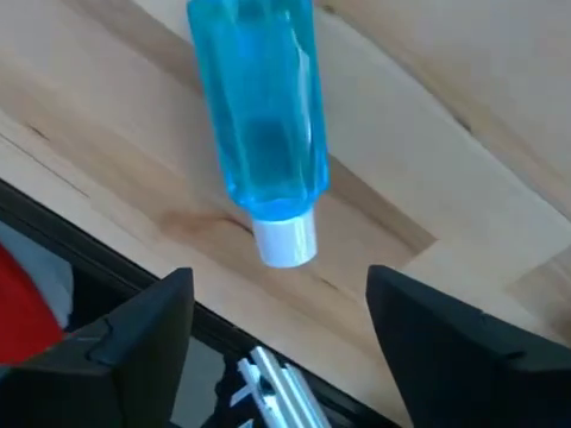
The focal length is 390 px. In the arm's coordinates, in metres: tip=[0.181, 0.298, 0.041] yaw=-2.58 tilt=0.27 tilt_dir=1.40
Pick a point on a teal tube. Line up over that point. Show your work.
Teal tube: at (261, 119)
Going straight down, the gripper lands at: (294, 232)
Offset right in the picture ~ -0.012 m
Offset up in the picture ~ 0.037 m
Picture right, in the arm's axes = (cos(yaw), sin(yaw)) = (cos(-2.58), sin(-2.58)) = (-0.846, -0.533)
Picture up, in the arm's axes = (-sin(yaw), cos(yaw)) = (0.533, -0.846)
Move = offset right * picture right + offset up * picture up = -0.012 * (-0.846, -0.533) + 0.037 * (0.533, -0.846) = (0.030, -0.025) m
New position = tip + move = (0.181, 0.298) + (0.030, -0.025) = (0.211, 0.273) m
Length of the move = sqrt(0.030**2 + (-0.025)**2) = 0.039 m
Already lined up (within 0.02 m)? 0.039 >= 0.02, so no
